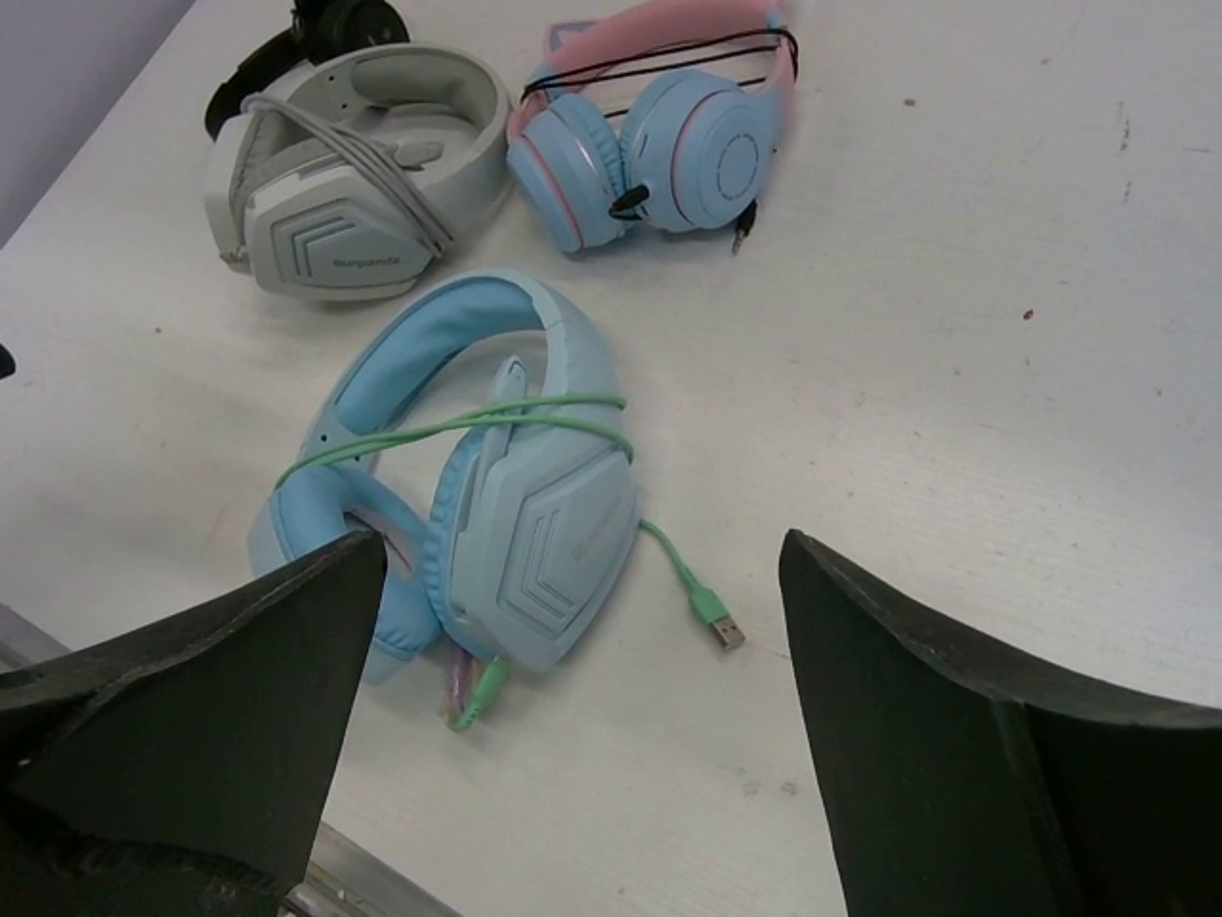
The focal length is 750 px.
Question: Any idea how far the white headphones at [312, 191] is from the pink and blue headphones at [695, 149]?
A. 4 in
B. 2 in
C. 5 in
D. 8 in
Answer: D

